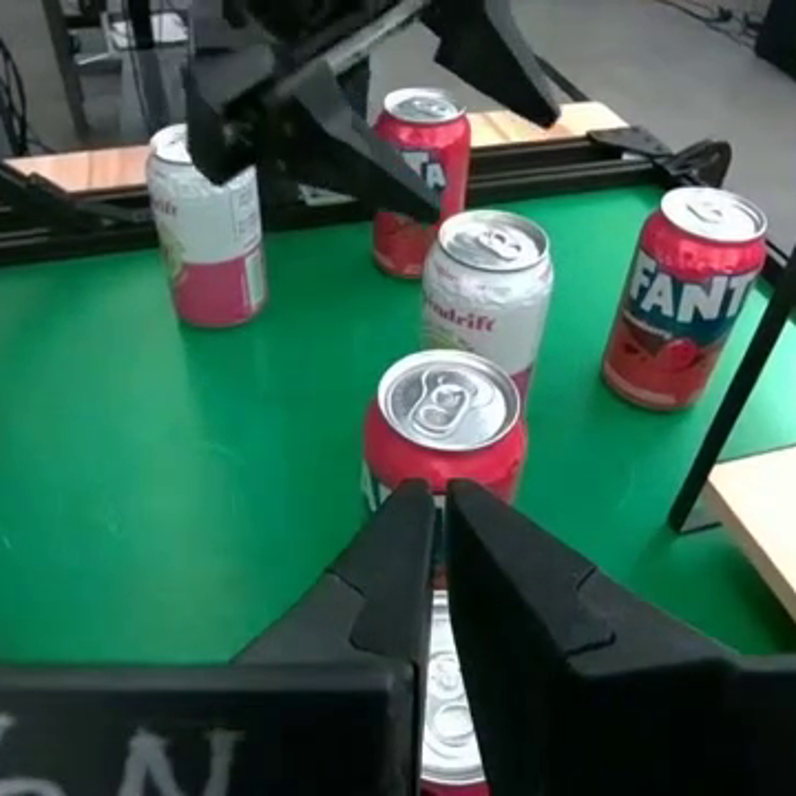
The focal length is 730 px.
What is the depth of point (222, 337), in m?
0.483
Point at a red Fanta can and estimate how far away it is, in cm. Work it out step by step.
Location: (679, 297)
Edges: (636, 404), (725, 192)
Size in pixels = √((725 - 636)² + (404 - 192)²) = 230 px
Actual size ≈ 12.9 cm
Depth = focal length × actual size / size in pixels = 730 × 12.9 / 230 = 40.9 cm
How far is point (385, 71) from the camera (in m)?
2.877
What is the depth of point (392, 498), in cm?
9.6
